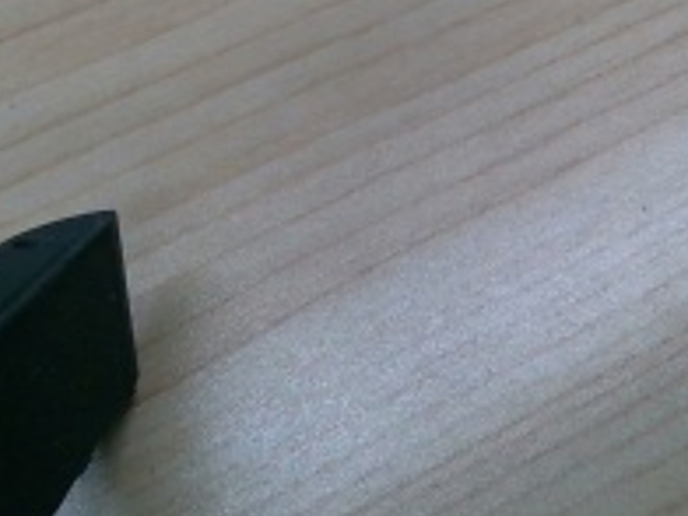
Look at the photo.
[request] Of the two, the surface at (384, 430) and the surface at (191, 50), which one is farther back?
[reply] The surface at (191, 50) is deeper.
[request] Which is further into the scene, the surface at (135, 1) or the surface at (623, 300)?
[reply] The surface at (135, 1) is farther.
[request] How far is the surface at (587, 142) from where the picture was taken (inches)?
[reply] Depth: 4.0 in.
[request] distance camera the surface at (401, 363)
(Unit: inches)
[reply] Approximately 3.6 in.
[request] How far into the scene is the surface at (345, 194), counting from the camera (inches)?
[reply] It's 4.0 in away.
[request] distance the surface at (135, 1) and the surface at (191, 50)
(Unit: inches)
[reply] Close to 0.6 in.
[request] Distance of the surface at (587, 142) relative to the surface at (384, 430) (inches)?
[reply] Straight line: 1.8 in.
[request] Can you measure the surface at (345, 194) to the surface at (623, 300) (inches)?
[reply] approx 1.5 in
